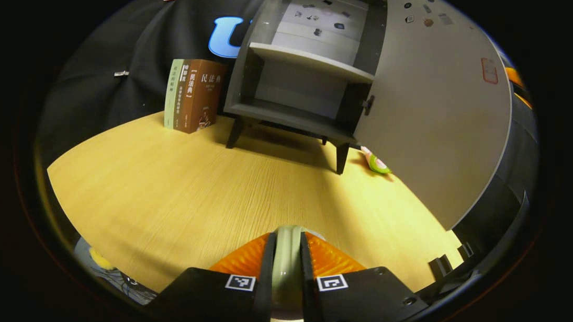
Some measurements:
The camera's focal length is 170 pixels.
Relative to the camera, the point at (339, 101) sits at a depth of 59 cm.
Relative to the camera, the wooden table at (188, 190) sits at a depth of 26 cm.
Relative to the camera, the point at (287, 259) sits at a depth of 9 cm.
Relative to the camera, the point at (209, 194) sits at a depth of 27 cm.
